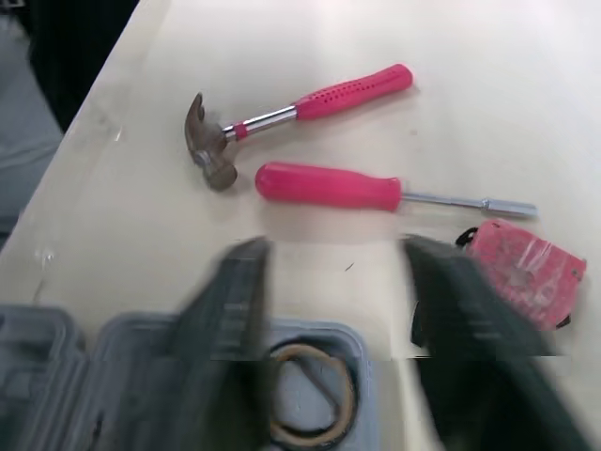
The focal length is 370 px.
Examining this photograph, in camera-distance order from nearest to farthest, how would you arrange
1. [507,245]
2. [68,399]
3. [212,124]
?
[68,399] < [507,245] < [212,124]

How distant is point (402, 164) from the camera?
24.4cm

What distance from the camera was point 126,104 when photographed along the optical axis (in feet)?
0.869

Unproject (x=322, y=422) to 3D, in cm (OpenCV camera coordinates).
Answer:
(0.9, 8.0, 15.1)

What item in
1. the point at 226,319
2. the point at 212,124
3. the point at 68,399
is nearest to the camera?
the point at 226,319

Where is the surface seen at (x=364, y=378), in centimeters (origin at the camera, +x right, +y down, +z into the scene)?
(2.8, 6.5, 15.9)

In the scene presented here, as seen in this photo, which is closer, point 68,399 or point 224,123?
point 68,399

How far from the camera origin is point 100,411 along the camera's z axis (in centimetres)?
14.3

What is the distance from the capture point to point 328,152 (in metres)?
0.244

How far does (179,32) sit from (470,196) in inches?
10.75

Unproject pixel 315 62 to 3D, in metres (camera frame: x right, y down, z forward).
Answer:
(0.011, -0.133, 0.299)

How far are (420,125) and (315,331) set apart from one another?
0.574ft

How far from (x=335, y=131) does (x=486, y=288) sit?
0.200 m

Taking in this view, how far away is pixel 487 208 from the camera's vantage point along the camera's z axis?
0.224 meters

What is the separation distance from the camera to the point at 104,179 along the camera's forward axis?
0.747 feet

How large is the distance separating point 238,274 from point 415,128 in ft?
0.742

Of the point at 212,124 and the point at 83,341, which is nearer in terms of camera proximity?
the point at 83,341

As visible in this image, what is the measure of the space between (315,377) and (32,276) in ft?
0.501

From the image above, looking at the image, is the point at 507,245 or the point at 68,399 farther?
the point at 507,245

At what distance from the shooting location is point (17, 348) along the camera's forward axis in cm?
15.3

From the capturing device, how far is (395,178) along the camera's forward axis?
238mm

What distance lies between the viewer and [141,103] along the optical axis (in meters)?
0.266

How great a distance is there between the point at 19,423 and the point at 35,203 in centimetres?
12.8
